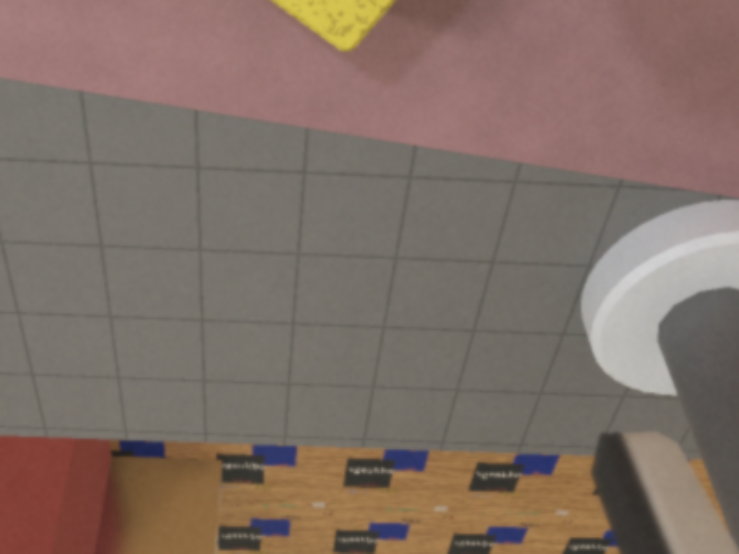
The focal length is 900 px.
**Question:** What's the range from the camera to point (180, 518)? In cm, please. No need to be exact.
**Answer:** 182

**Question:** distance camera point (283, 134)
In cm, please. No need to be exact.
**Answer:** 32

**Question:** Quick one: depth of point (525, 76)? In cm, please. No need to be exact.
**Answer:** 31

